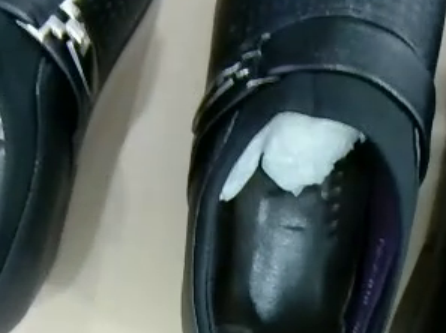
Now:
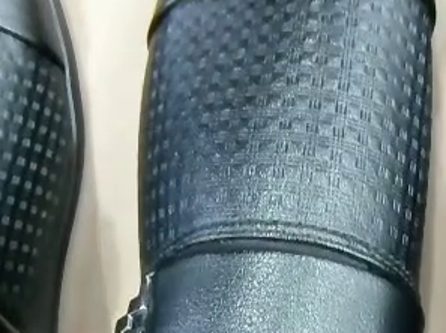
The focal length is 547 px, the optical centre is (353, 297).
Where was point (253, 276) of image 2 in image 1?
[353, 35]
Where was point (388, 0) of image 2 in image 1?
out of view
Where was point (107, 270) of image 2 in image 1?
[142, 83]
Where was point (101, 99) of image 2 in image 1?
out of view
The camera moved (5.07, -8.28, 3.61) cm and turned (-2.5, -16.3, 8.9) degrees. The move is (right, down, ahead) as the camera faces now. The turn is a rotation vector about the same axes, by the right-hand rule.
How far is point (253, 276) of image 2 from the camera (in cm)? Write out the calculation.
Match in image 1: (353, 35)
Lens distortion: too large to triangulate
Estimated depth ~ 10.8 cm
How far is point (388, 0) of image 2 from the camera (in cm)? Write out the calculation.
Match in image 1: out of view, so can't triangulate
Estimated depth ~ 12.3 cm
